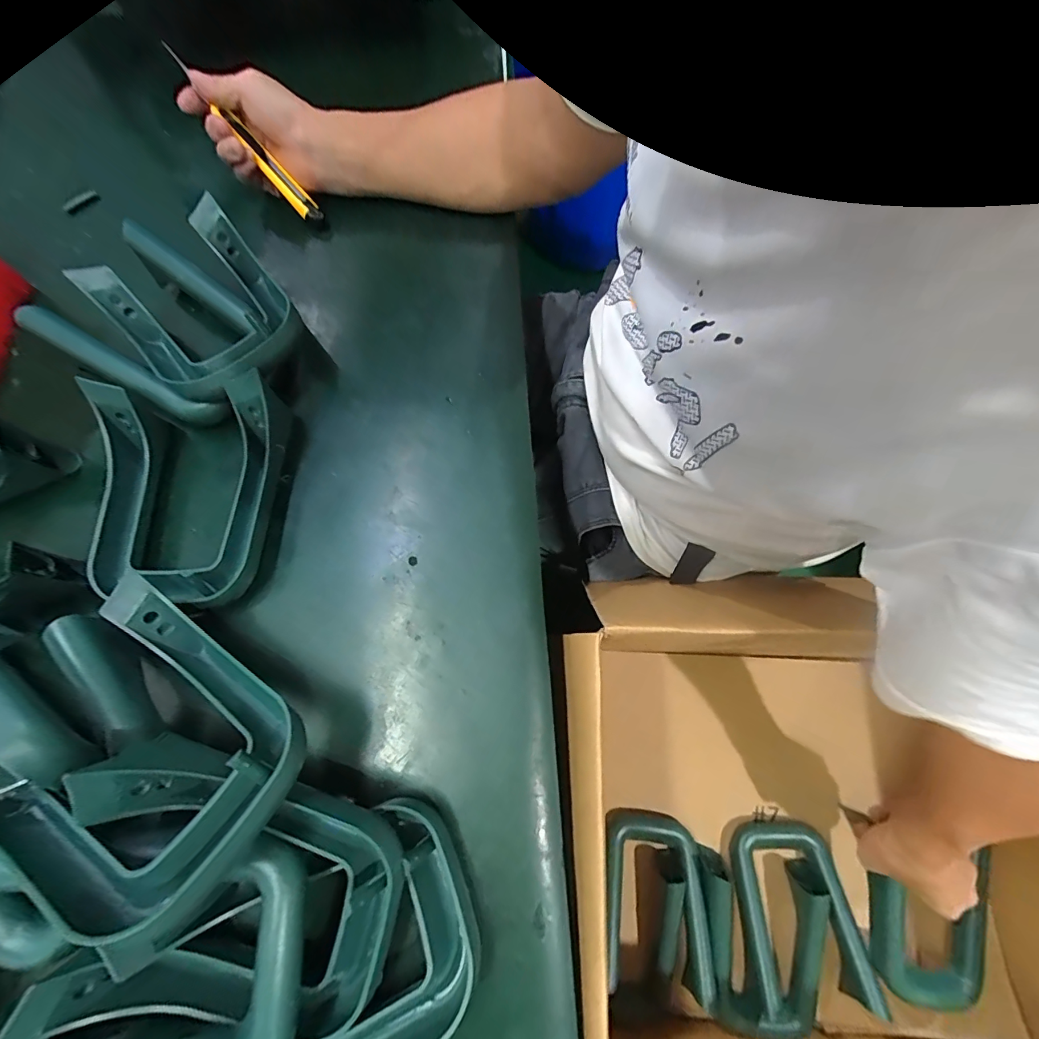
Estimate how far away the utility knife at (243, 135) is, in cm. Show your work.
Edge pixels: (163, 46), (324, 222)
Actual size across the view ≈ 22.3 cm
Size in pixels = √((324 − 163)² + (222 − 46)²) = 239 px
Focal length ≈ 440 px
Depth = focal length × actual size ÷ size in pixels = 440 × 22.3 ÷ 239 = 41.1 cm
